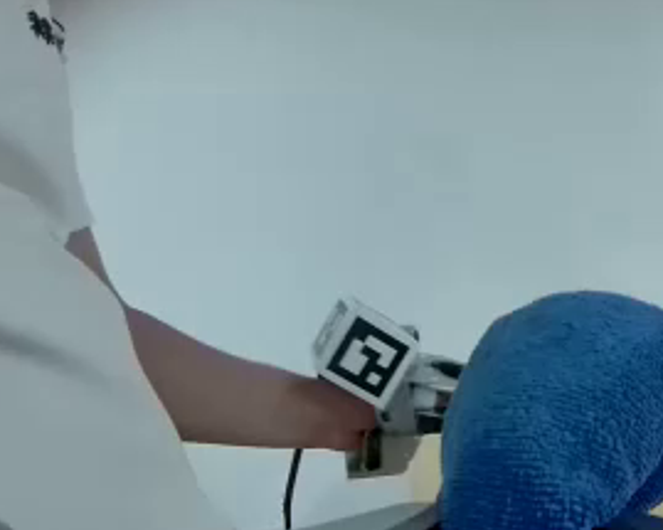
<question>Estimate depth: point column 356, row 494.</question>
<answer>approximately 1.046 meters</answer>
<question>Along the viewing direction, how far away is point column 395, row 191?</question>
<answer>approximately 0.984 meters</answer>
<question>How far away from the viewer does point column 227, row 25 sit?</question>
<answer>approximately 1.092 meters</answer>
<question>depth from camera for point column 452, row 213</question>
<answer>approximately 0.951 meters</answer>
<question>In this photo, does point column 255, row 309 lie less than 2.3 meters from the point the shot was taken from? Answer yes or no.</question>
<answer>yes</answer>
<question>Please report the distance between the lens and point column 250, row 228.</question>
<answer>approximately 1.076 meters</answer>
